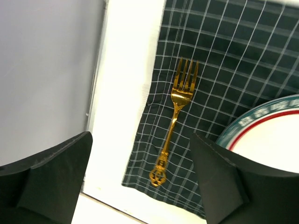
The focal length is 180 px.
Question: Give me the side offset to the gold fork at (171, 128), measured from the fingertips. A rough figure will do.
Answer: Best guess: 0.04 metres to the right.

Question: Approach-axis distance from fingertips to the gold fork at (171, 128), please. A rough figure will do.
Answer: Approx. 0.06 metres.

